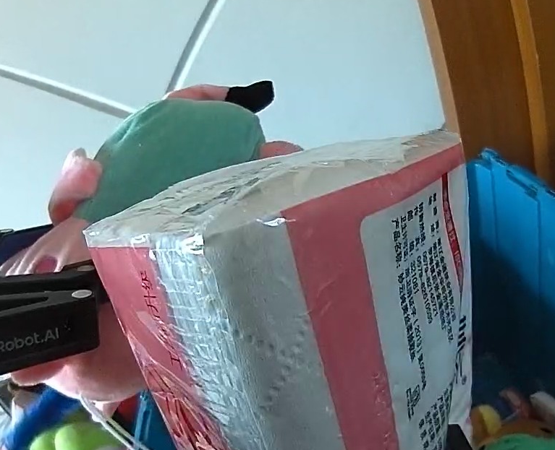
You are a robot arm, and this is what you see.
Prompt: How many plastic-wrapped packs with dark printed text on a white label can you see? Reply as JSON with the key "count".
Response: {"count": 1}

Prompt: Between pixel x=370, y=192 and the pink tissue pack seen at x=315, y=358, what's the distance (inches)?
Response: 1.1

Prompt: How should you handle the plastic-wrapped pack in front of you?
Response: Grip it gently but firmly on its sides, so the thin plastic doesn't tear and the soft contents aren't crushed.

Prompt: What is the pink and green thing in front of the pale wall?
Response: It looks like a soft plush toy.

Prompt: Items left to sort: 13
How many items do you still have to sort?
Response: I still have 13 items to sort.

